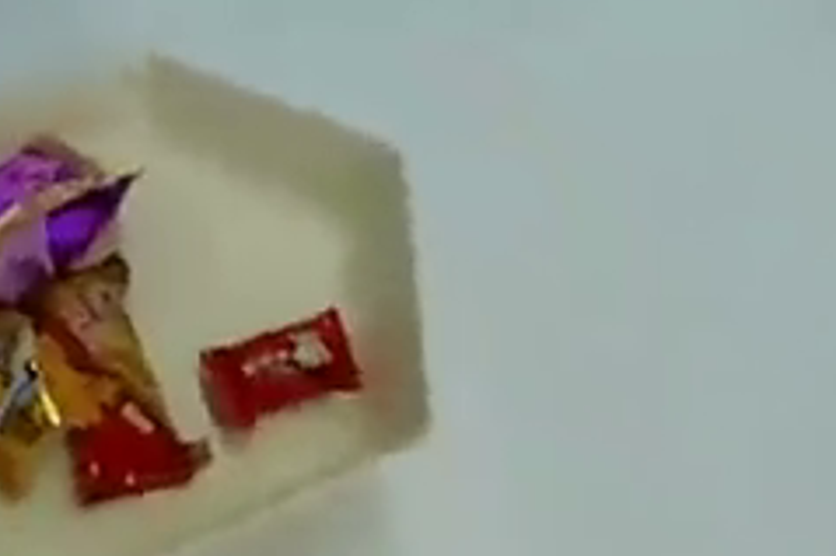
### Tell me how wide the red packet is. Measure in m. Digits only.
0.024

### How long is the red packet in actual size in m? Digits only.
0.043

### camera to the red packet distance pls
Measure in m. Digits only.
0.208

